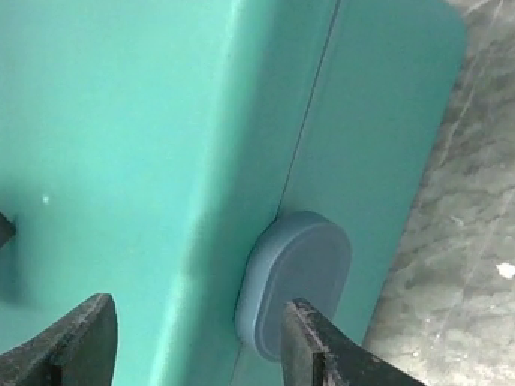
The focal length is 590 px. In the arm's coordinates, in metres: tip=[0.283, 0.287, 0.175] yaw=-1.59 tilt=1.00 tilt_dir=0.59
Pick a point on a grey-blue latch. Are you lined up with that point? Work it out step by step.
Grey-blue latch: at (294, 276)
Spot straight below the gripper: (285, 285)
Gap right in the image ~ 0.000 m
Gap up in the image ~ 0.003 m
Image right, in the arm's axes = (cos(yaw), sin(yaw)) = (cos(-1.59), sin(-1.59)) = (-0.019, -1.000)
Image up, in the arm's axes = (-sin(yaw), cos(yaw)) = (1.000, -0.019)
Move = gap right * image right + gap up * image up = 0.000 * (-0.019, -1.000) + 0.003 * (1.000, -0.019) = (0.003, 0.000) m
Target = tip + move = (0.283, 0.287) + (0.003, 0.000) = (0.286, 0.287) m
Distance to move = sqrt(0.003**2 + 0.000**2) = 0.003 m
Lined up (within 0.02 m)? 0.003 < 0.02, so yes
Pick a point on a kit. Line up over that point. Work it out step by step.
Kit: at (120, 93)
Spot straight below the gripper: (285, 285)
Gap right in the image ~ -0.042 m
Gap up in the image ~ 0.056 m
Image right, in the arm's axes = (cos(yaw), sin(yaw)) = (cos(-1.59), sin(-1.59)) = (-0.019, -1.000)
Image up, in the arm's axes = (-sin(yaw), cos(yaw)) = (1.000, -0.019)
Move = gap right * image right + gap up * image up = -0.042 * (-0.019, -1.000) + 0.056 * (1.000, -0.019) = (0.057, 0.041) m
Target = tip + move = (0.283, 0.287) + (0.057, 0.041) = (0.340, 0.328) m
Distance to move = sqrt(0.057**2 + 0.041**2) = 0.070 m
Lined up already (within 0.02 m)? 0.070 >= 0.02, so no
